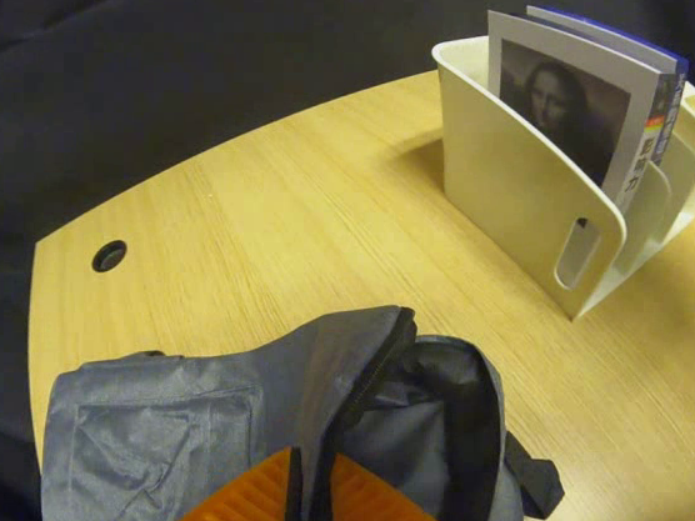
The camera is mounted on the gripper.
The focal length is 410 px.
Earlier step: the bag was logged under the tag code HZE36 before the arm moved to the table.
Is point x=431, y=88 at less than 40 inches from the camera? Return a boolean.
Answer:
True
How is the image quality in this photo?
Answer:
The picture is somewhat soft and grainy, though the main objects are still easy to make out.
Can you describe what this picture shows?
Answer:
A grey fabric bag lies on a light wooden table in front of an orange gripper, with a cream plastic holder containing books at the upper right and a dark background behind.
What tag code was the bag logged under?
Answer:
HZE36
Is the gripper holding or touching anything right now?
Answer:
The orange fingers are right by the grey bag and seem to overlap it, but it isn't clear whether they are gripping it.
